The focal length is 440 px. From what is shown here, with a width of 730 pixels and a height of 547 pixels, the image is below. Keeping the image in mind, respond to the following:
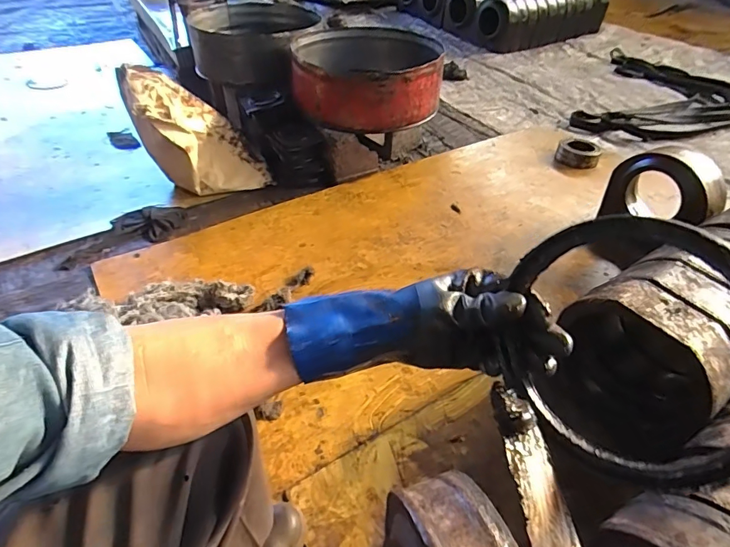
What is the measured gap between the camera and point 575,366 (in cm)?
101.6

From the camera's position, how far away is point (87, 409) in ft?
0.99

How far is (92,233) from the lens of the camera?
137.5 cm

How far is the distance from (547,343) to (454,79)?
240.5 cm

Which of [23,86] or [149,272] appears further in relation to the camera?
[23,86]

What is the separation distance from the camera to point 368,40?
5.593 feet

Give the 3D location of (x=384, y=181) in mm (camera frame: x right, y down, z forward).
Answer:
(74, -354, 1671)

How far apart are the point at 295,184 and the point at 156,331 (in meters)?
1.34

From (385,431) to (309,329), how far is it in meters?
0.64

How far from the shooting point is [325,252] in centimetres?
138.1

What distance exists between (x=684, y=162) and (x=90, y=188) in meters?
1.95

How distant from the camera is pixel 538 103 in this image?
2368 mm

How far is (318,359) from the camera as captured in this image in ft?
1.28

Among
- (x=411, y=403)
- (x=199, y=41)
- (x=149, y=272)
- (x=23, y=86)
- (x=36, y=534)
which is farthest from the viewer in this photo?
(x=23, y=86)

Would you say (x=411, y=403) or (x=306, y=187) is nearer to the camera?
(x=411, y=403)

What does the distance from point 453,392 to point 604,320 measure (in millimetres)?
377

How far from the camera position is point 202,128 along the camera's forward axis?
1.45m

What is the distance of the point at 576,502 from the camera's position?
83.2 cm

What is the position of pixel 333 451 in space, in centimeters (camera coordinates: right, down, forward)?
(-6.6, 36.9, 90.1)

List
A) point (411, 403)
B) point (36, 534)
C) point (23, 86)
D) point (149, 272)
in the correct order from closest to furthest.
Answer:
point (36, 534) → point (411, 403) → point (149, 272) → point (23, 86)

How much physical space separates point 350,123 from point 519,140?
0.88m

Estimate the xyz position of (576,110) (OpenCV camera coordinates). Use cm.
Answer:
(109.5, -84.4, 225.6)

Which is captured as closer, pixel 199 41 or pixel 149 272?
pixel 149 272
